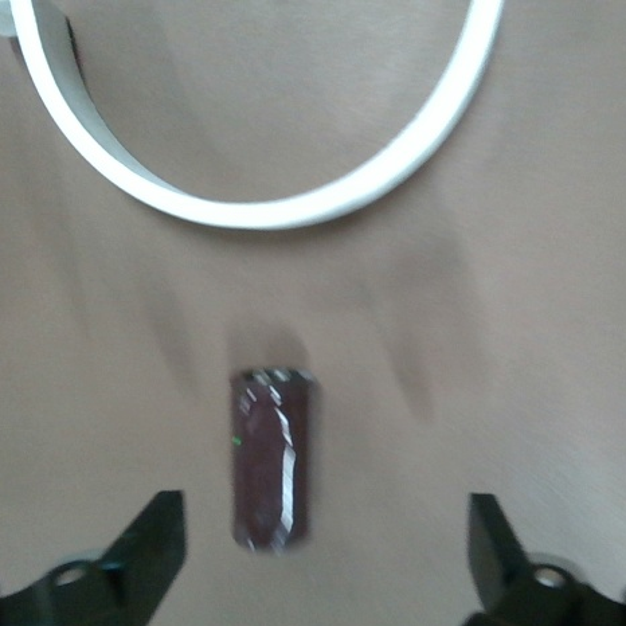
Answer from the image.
Q1. If you want to line up with the capacitor, is it a left or a right move?
A1. In this image, the capacitor sits on the gripper's left.

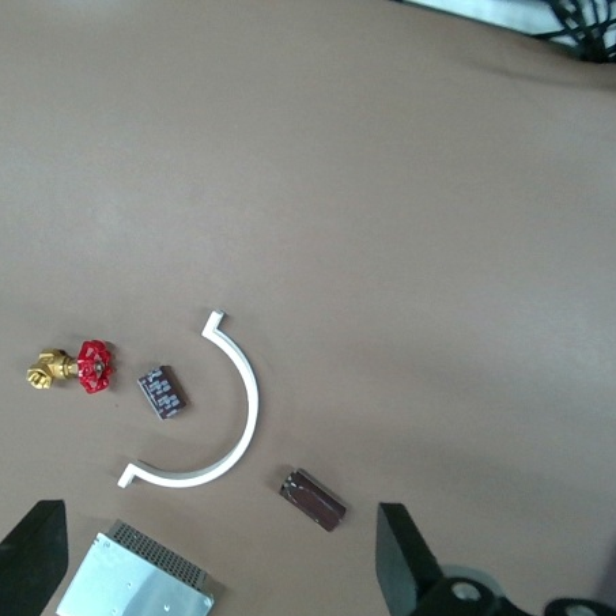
Q2. If you want to line up with the capacitor, is it a left or a right move?
A2. In this image, the capacitor sits on the gripper's left.

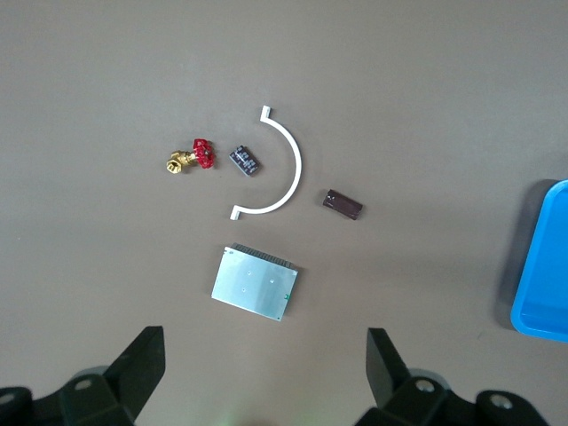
Q3. If you want to line up with the silver box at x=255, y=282, is it a left or a right move?
A3. In this image, the silver box sits on the gripper's left.

